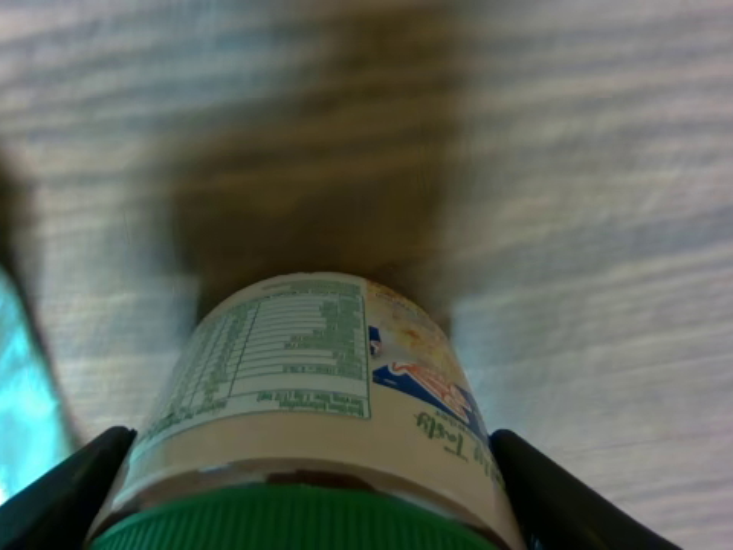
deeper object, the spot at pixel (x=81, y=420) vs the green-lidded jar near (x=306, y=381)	The spot at pixel (x=81, y=420)
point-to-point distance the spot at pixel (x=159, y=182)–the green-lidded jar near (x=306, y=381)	6 cm
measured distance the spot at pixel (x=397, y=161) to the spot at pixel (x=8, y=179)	8 cm
